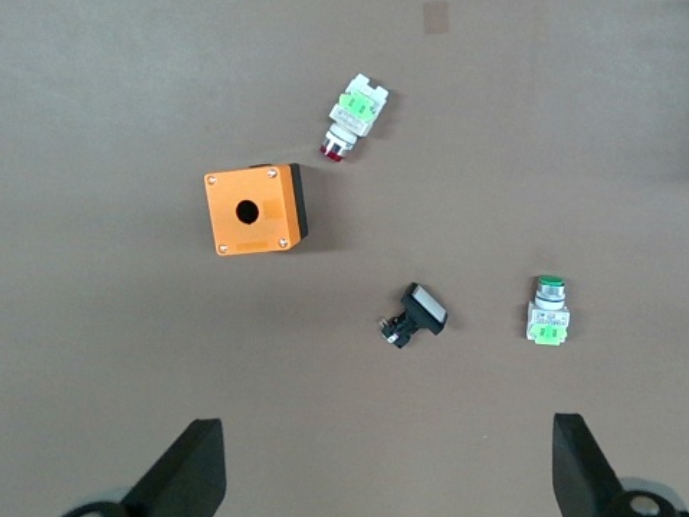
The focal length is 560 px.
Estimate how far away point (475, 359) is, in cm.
58.3
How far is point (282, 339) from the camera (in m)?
0.591
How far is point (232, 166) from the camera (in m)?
0.564
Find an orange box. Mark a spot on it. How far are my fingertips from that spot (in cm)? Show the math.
Where the fingertips would meet: at (392, 427), depth ≈ 16.4 cm
Orange box: at (258, 216), depth ≈ 50.4 cm
Ahead = object depth − fingertip depth = 50.4 − 16.4 = 34.0 cm
Right of the fingertips ≈ -14.3 cm
Down from the fingertips ≈ -6.2 cm
Total distance = √(ahead² + right² + down²) = √(34.0² + (-14.3)² + (-6.2)²) = 37.4 cm
